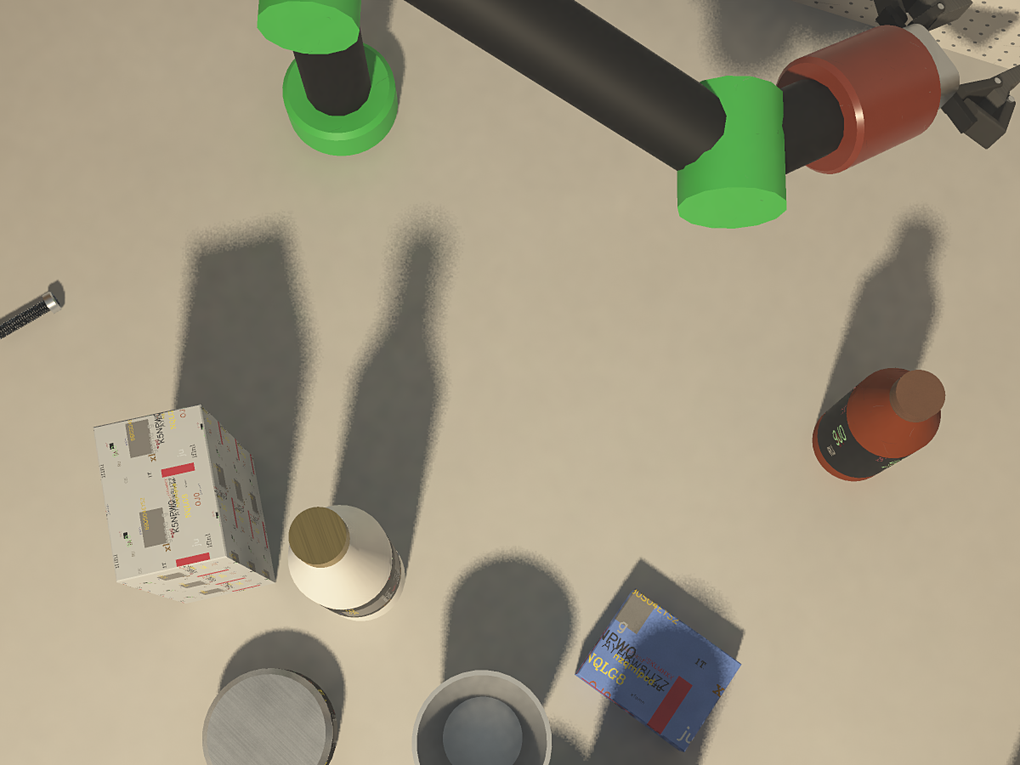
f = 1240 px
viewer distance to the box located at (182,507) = 71.0cm.
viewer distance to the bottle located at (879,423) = 77.7cm.
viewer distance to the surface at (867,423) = 78.5cm.
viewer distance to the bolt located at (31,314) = 89.8cm.
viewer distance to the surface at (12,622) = 85.5cm.
